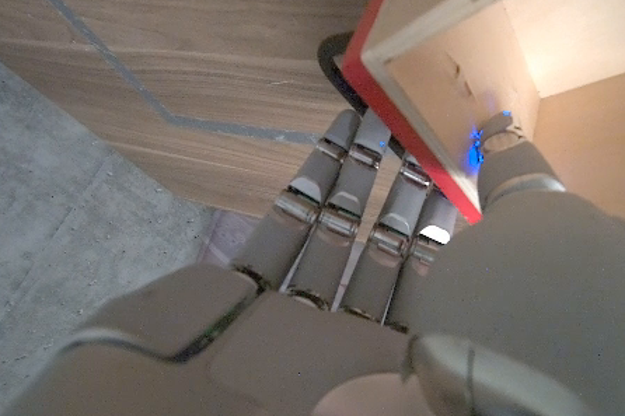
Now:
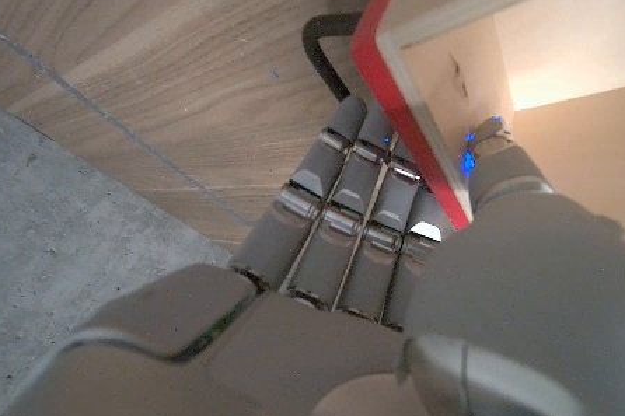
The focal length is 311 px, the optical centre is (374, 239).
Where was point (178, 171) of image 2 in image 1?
[61, 6]
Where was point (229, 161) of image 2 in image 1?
out of view
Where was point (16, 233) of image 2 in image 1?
out of view
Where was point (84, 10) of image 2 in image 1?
out of view
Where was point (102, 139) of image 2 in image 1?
out of view
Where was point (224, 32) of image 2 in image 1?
out of view
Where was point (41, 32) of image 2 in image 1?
out of view
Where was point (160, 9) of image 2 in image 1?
out of view
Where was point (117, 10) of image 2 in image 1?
out of view
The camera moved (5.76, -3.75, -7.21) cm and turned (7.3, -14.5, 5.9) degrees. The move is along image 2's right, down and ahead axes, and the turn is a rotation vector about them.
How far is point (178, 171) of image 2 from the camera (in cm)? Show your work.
In image 1: (61, 6)
Lens distortion: small, but non-square pixels can throw off triangulation
Estimated depth ≈ 43.0 cm
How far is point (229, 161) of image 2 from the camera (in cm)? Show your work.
In image 1: out of view, so can't triangulate
Estimated depth ≈ 36.1 cm
